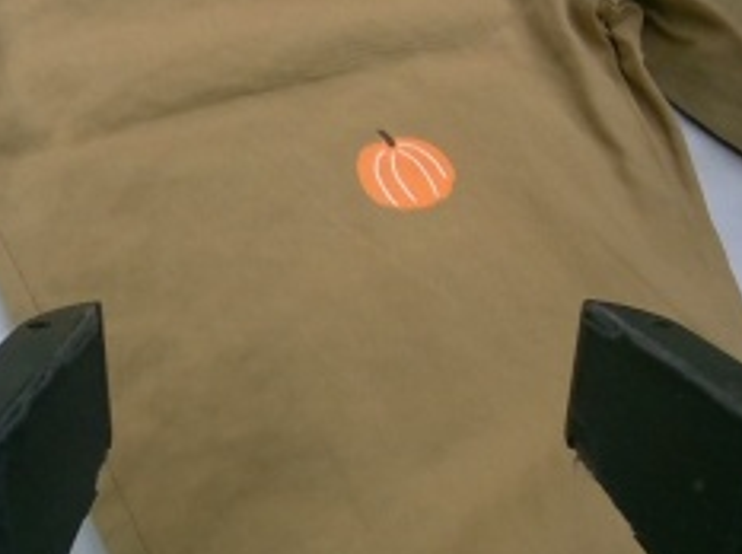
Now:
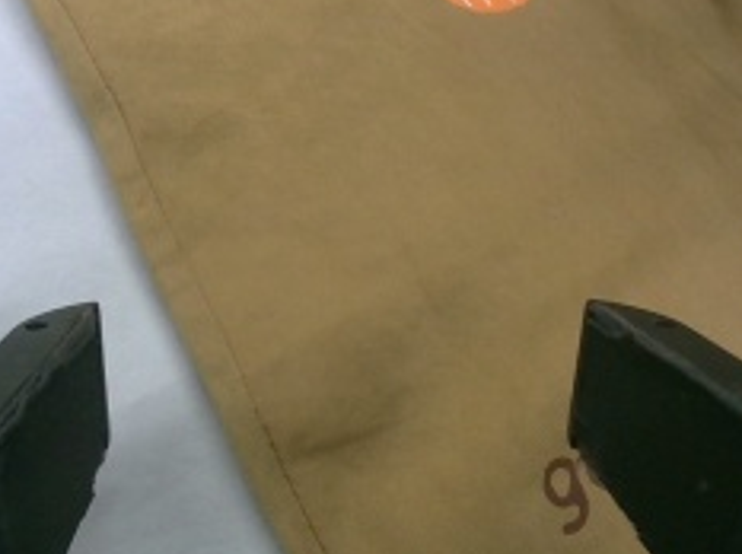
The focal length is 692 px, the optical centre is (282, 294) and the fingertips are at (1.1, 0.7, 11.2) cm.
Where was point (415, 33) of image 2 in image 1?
[343, 236]
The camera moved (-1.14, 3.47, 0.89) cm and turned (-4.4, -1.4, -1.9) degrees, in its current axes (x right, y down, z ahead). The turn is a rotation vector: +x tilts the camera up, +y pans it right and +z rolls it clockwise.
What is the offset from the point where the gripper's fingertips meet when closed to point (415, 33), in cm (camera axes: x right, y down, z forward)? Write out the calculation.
Same point in image 1: (343, 236)
Lens distortion: small
Corrected for the turn = (343, 236) rotated by (4.4, 1.4, 1.9) degrees = (364, 184)
Disparity in y = 184 - 33 = 151 px
Pixels from centre = 184 - 294 = -110 px
Depth = (focal length × move down - pixels from centre × move ahead) / disparity = (692 × 3.47 - (-110) × 0.89) / 151 = (2401.24 - (-97.9)) / 151 = 2499.14 / 151 = 16.6 cm
Right of the camera = (x - centre x) × depth / focal length = (415 - 282) × 16.6 / 692 = 3.2 cm
Down from the camera = (y - centre y) × depth / focal length = (33 - 294) × 16.6 / 692 = -6.3 cm
Offset = (right, down, depth) - fingertips = (3.2, -6.3, 16.6) - (1.1, 0.7, 11.2) = (2.1, -7.0, 5.4) cm
Between the fingers? no
